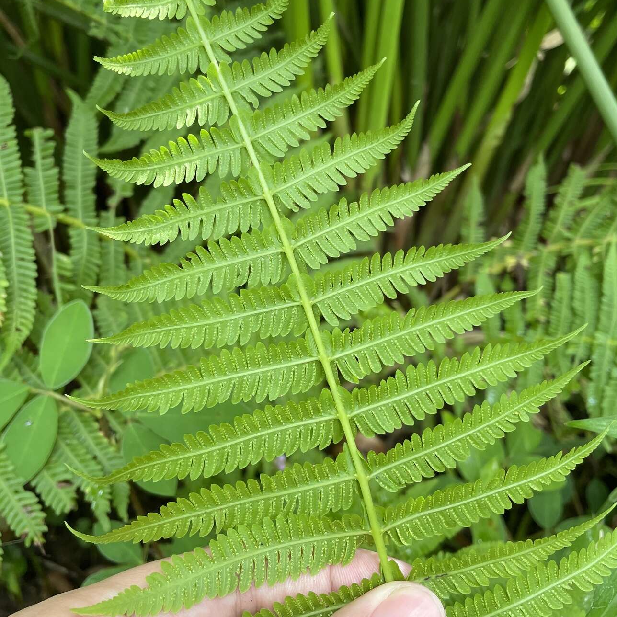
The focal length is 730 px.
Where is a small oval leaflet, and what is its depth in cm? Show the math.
Location: (66, 344)
Endpoints: (51, 387), (81, 300)
Size in the image = √((81 − 51)² + (387 − 300)²) = 92 px
Actual size ≈ 2.6 cm
Distance from the camera = focal length × actual size / size in the image = 730 × 2.6 / 92 = 20.6 cm
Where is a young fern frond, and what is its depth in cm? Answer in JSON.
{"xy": [308, 338], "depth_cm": 15.9}
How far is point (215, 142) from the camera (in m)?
0.16
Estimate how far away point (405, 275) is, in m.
0.16
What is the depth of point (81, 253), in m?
0.24
